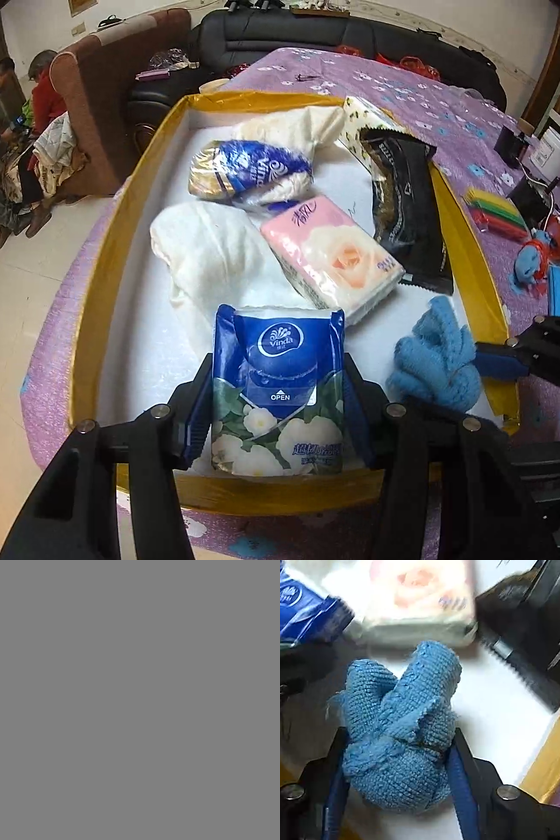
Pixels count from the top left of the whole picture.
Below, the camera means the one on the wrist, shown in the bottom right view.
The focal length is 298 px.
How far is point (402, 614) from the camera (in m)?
0.14
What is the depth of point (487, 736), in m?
0.14
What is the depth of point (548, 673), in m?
0.13
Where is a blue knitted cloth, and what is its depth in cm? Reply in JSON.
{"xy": [401, 739], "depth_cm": 9.3}
